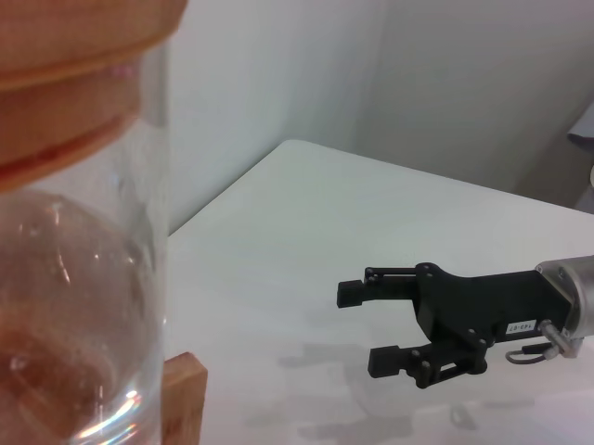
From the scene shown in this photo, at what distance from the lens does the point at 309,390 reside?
1.403 ft

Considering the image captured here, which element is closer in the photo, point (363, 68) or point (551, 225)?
point (551, 225)

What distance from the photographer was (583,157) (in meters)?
1.259

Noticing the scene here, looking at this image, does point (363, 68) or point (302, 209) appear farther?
point (363, 68)

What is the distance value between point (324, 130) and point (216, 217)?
1.509 feet

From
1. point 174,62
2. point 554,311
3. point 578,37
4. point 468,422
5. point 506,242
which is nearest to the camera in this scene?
point 554,311

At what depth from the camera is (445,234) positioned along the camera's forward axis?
0.654 meters

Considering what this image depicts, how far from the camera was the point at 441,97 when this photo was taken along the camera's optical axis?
1.281 meters

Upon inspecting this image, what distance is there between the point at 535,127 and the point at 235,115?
857 mm

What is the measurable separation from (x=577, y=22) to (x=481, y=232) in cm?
70.7

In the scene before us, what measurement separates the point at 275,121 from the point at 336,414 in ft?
1.546

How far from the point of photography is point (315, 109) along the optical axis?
94.0 centimetres

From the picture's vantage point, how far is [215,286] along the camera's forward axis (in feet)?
1.706

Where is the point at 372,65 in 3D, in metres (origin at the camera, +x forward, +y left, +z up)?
(1.234, -0.178, 0.348)

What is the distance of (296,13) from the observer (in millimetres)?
741

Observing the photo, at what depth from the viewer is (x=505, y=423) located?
0.424 m

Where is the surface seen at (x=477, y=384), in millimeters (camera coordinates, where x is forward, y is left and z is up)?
(455, -149, -127)
